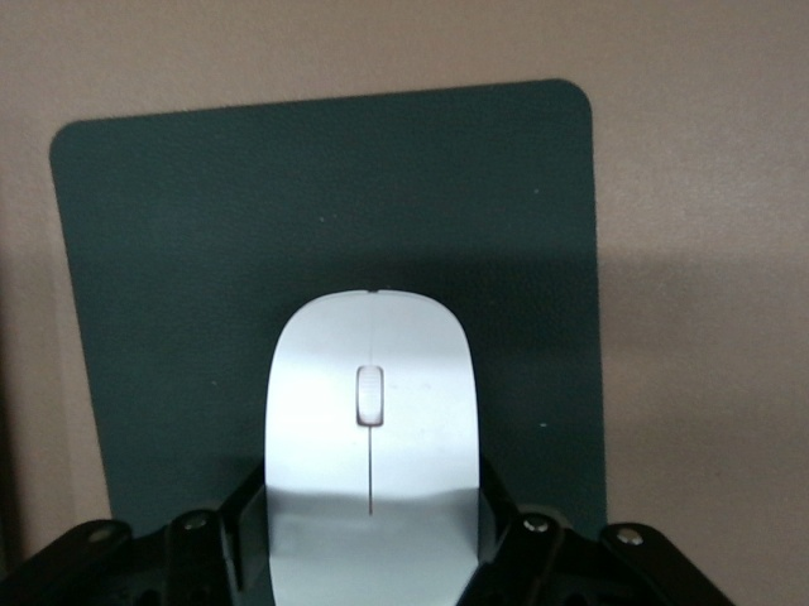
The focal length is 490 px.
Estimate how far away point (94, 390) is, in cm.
15.4
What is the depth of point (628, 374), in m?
0.160
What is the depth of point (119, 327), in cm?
15.1
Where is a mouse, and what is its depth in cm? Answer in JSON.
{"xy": [372, 457], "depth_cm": 12.8}
